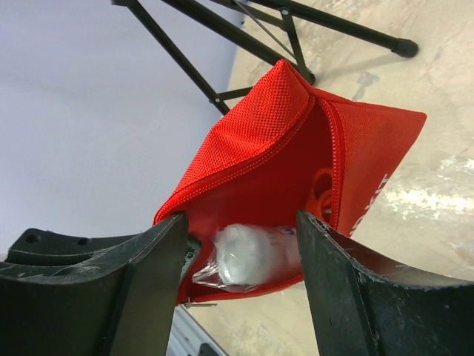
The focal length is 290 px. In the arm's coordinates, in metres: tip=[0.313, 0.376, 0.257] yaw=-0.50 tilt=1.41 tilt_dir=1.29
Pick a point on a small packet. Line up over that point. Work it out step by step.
Small packet: at (250, 257)
Where the gripper would land: (284, 227)
Offset right in the image ≈ -0.008 m
Offset up in the image ≈ -0.017 m
Image right, in the arm's axes = (cos(yaw), sin(yaw)) = (cos(-0.50), sin(-0.50)) = (0.878, -0.479)
Image up, in the arm's axes = (-sin(yaw), cos(yaw)) = (0.479, 0.878)
Move = offset right × image right + offset up × image up = -0.008 × (0.878, -0.479) + (-0.017) × (0.479, 0.878) = (-0.015, -0.011) m
Target = tip + move = (0.313, 0.376) + (-0.015, -0.011) = (0.298, 0.365) m
Distance to move = √((-0.015)² + (-0.011)²) = 0.019 m
Already lined up (within 0.02 m)? 0.019 < 0.02, so yes
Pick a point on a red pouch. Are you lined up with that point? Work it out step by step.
Red pouch: at (265, 159)
Where the gripper would land: (284, 227)
Offset right in the image ≈ 0.030 m (measured in the arm's xy plane; from this camera angle, the point appears left of the landing spot)
Offset up in the image ≈ 0.019 m
Image right, in the arm's axes = (cos(yaw), sin(yaw)) = (cos(-0.50), sin(-0.50)) = (0.878, -0.479)
Image up, in the arm's axes = (-sin(yaw), cos(yaw)) = (0.479, 0.878)
Move = offset right × image right + offset up × image up = 0.030 × (0.878, -0.479) + 0.019 × (0.479, 0.878) = (0.035, 0.002) m
Target = tip + move = (0.313, 0.376) + (0.035, 0.002) = (0.348, 0.378) m
Distance to move = √(0.035² + 0.002²) = 0.035 m
Lined up (within 0.02 m)? 0.035 ≥ 0.02, so no
